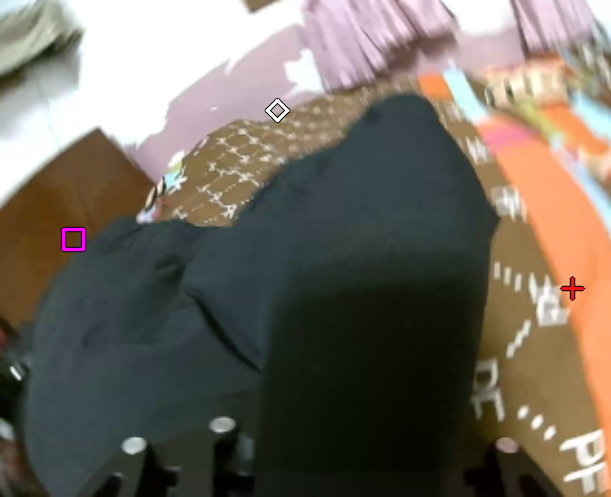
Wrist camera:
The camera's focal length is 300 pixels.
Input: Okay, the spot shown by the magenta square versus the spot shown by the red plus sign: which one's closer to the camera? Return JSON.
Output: {"value": "spot shown by the red plus sign"}
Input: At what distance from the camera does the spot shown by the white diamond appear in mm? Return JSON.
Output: {"value_mm": 1040}
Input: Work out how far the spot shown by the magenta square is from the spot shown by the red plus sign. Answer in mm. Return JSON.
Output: {"value_mm": 1289}
